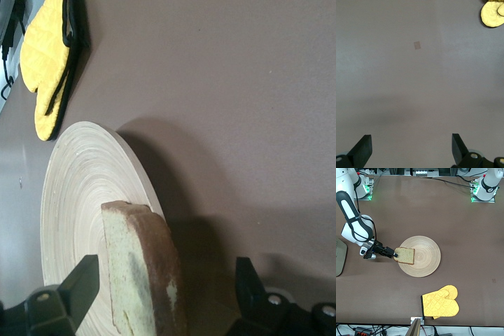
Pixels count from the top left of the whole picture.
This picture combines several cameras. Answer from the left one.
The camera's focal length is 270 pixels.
<question>What's the range from the camera to the bread slice at (140,269)?</question>
<answer>15.2 centimetres</answer>
<question>Relative to my gripper, is the bread slice at (140,269) on the left or the right?</question>
<answer>Left</answer>
